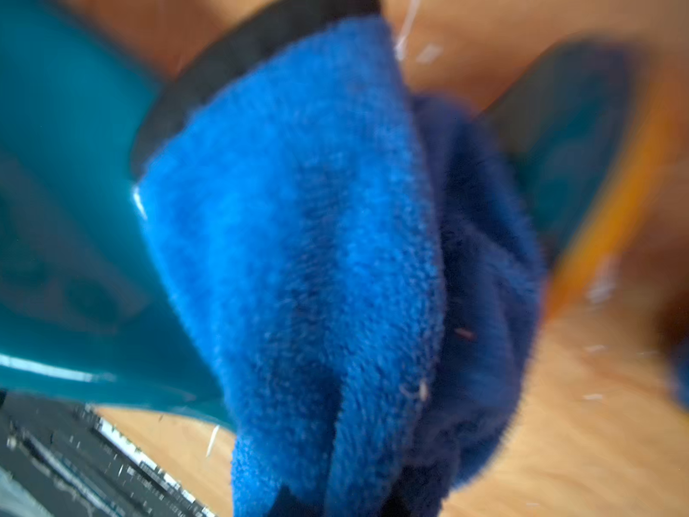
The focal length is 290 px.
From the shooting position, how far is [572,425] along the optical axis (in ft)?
0.57

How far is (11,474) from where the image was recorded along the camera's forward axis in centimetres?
28.2

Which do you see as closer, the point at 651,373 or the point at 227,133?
the point at 227,133

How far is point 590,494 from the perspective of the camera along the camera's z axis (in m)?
0.18

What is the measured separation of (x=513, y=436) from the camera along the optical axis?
18.2 cm

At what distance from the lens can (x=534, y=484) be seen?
0.596 ft

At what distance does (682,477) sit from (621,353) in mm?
71

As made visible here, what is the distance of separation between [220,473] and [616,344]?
0.29 m

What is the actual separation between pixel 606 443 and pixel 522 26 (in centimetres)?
22.9

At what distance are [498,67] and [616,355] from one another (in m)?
0.17

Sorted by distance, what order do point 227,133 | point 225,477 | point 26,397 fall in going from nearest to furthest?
1. point 227,133
2. point 225,477
3. point 26,397

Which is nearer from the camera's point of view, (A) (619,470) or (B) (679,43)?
(B) (679,43)

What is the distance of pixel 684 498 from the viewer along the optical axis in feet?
0.54

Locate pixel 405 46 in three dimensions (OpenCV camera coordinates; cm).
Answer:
(3.8, -12.2, 17.8)

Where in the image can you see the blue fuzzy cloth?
(314, 246)

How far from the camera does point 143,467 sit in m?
0.25

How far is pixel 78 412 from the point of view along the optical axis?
0.857 ft

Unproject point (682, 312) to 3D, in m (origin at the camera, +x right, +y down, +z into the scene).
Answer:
(0.183, 0.027, 0.159)
